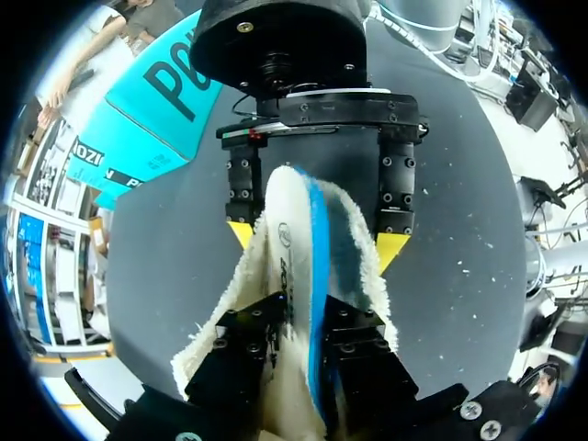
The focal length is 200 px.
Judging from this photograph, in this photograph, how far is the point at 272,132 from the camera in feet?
0.378

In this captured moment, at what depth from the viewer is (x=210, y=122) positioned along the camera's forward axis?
228 mm

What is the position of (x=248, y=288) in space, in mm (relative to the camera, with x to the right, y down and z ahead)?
(-28, 34, 99)

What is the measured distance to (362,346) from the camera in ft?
0.211

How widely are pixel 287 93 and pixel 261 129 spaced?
0.094 feet

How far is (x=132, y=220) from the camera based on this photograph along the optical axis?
0.239 meters

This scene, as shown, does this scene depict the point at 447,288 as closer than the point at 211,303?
Yes

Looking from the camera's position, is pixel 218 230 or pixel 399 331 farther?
pixel 218 230

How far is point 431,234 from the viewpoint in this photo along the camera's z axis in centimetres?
12.9

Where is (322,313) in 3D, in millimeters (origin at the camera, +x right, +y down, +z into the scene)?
(11, 41, 84)

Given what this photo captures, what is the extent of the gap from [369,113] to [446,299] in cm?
14.5

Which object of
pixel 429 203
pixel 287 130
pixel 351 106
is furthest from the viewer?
pixel 429 203

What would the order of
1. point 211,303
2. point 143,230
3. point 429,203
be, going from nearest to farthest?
point 429,203 < point 211,303 < point 143,230

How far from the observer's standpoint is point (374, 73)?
0.590 feet

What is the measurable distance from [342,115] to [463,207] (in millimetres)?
134

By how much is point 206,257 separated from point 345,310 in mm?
148

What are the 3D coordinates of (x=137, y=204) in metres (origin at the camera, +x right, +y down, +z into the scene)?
(-0.275, -0.037, 0.243)

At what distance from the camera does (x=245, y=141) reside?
11.6 centimetres

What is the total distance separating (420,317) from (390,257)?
6.7cm

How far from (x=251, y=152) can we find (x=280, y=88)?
0.046 m

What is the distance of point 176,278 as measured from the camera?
0.606 ft

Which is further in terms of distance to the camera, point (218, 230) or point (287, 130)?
point (218, 230)

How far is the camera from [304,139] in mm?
178
